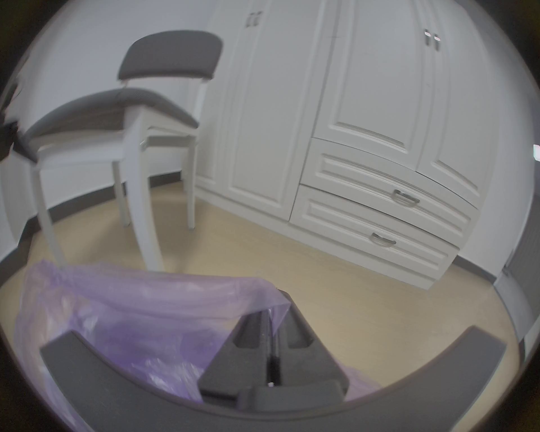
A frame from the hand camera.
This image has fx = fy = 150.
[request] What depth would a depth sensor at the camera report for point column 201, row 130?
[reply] ~693 mm
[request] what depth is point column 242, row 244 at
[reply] ~585 mm
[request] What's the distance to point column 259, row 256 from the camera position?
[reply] ~542 mm
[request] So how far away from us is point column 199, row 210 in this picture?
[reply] ~755 mm
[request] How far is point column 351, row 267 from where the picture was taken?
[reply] ~567 mm
